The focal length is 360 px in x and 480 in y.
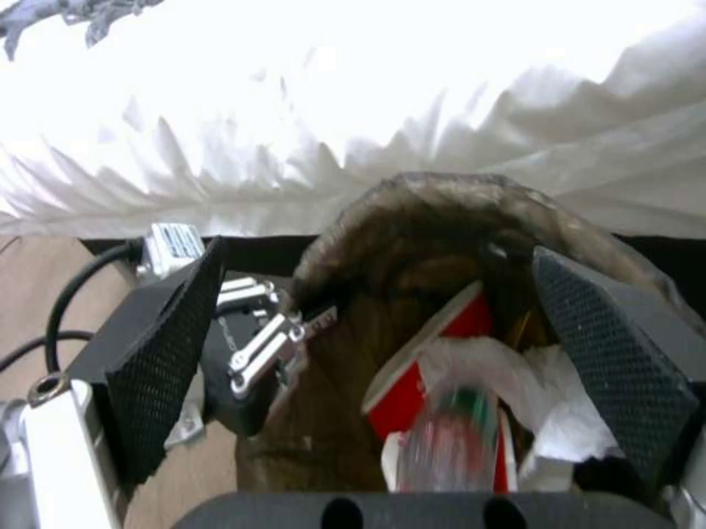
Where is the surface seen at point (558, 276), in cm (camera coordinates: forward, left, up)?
(10.5, -6.0, -0.3)

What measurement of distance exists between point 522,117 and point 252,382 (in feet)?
0.614

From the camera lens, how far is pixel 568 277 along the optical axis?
0.328 ft

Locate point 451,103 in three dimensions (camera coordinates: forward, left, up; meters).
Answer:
(0.200, -0.055, 0.067)

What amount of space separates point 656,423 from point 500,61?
15.8 cm

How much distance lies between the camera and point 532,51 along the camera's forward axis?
184mm

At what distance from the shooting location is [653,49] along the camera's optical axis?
0.543 feet

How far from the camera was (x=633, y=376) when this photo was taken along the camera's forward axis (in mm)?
79

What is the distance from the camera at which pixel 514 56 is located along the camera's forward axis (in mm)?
187

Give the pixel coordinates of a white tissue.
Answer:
[558, 411]

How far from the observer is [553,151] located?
0.636 feet

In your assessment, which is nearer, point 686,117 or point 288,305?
point 686,117

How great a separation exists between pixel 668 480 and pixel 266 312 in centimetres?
22.1

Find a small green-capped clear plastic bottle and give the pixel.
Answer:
(452,441)

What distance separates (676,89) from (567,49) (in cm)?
4.8

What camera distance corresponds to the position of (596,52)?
17.3cm

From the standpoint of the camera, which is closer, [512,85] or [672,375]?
[672,375]

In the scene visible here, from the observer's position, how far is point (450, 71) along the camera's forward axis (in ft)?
0.655
